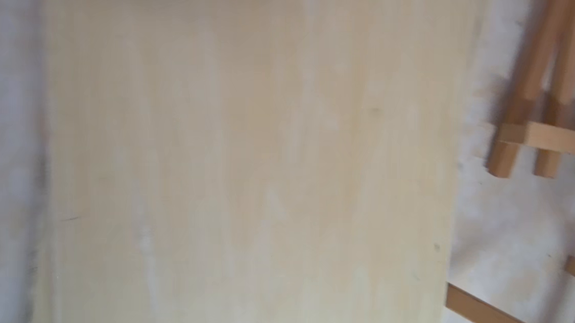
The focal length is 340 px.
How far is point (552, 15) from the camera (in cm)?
32.7
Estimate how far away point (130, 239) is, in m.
0.218
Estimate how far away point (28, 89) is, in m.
0.201
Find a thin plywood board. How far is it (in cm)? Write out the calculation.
Pixel: (263, 7)
Edges: (50, 174), (455, 174)
Size in pixels = 455 - 50 = 405 px
Actual size ~ 30.0 cm
Distance = focal length * actual size / size in pixels = 340 * 30.0 / 405 = 25.2 cm
